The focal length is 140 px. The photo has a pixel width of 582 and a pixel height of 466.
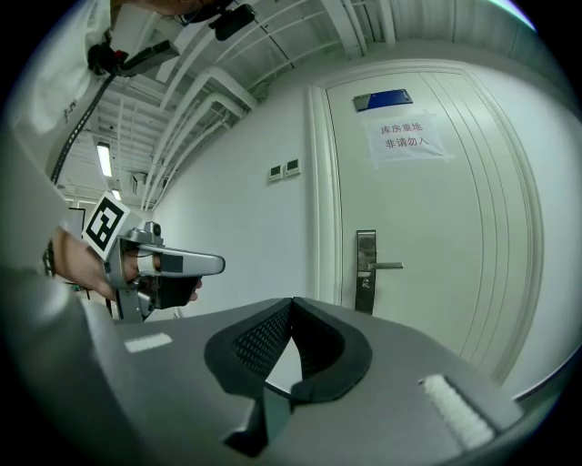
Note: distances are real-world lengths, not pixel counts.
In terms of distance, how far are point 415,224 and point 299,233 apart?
46.5cm

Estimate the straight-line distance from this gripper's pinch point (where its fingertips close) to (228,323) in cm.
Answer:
5.3

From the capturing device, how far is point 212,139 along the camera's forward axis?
1290 mm

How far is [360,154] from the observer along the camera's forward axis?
1.638 feet

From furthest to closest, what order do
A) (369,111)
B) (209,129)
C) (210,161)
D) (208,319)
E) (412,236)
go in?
(210,161)
(209,129)
(369,111)
(412,236)
(208,319)

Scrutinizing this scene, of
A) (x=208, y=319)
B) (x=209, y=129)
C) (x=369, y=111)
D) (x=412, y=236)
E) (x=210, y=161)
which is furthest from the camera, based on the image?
(x=210, y=161)

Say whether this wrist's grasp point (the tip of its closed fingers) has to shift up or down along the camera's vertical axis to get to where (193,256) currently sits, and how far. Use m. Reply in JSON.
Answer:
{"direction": "up", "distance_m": 0.024}

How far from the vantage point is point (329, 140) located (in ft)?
1.851

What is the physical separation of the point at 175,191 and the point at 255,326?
287.6cm

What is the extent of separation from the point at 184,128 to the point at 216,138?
367mm

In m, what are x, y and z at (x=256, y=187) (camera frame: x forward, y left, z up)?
(0.800, 0.216, 0.261)

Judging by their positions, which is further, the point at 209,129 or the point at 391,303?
the point at 209,129

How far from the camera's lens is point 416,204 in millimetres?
387

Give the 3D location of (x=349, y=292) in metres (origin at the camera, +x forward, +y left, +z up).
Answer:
(0.498, -0.228, -0.246)

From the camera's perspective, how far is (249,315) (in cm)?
7.4

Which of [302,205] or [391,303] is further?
[302,205]

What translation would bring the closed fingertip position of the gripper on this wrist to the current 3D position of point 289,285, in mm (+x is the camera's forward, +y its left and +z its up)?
(533, 7, -211)

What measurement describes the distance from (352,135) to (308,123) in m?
0.263

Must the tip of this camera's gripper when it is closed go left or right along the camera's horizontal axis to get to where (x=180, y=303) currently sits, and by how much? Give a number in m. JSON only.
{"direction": "left", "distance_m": 0.148}

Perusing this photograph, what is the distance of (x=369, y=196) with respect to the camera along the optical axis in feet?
1.576

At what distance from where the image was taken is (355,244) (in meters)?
0.504

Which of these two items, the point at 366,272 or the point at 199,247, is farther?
the point at 199,247

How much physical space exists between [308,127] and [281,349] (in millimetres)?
844

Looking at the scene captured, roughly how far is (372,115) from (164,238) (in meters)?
3.687

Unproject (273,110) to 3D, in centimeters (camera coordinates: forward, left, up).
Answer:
(79.2, 13.7, 85.8)

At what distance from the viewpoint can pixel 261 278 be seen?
73.7cm

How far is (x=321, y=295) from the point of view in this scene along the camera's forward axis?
54.0cm
